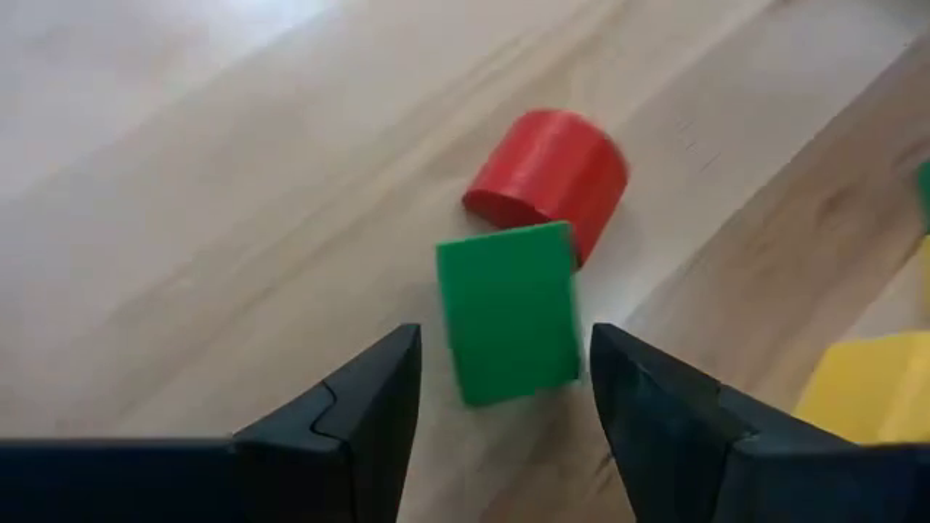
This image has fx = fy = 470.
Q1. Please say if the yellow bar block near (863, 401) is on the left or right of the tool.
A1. right

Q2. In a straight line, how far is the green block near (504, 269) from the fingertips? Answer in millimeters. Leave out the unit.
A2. 20

